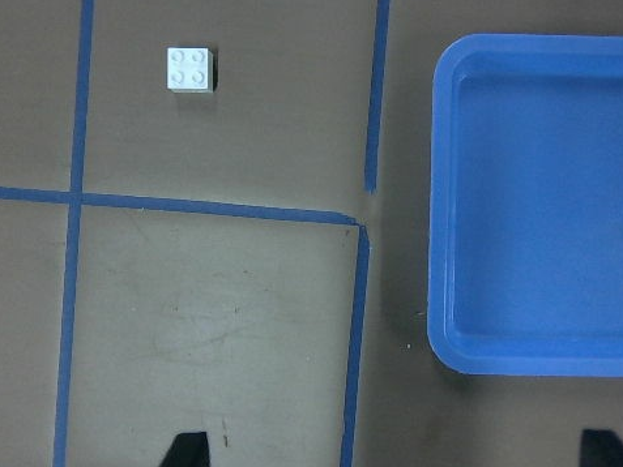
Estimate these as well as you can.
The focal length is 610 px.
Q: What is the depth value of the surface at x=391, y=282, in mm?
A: 506 millimeters.
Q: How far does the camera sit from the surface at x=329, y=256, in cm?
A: 51 centimeters.
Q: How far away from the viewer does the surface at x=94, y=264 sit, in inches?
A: 20 inches.
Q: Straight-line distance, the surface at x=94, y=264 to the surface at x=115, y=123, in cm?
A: 12 centimeters.
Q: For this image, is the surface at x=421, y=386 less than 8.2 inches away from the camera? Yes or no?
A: No.
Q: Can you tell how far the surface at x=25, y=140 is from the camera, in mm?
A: 516 millimeters.
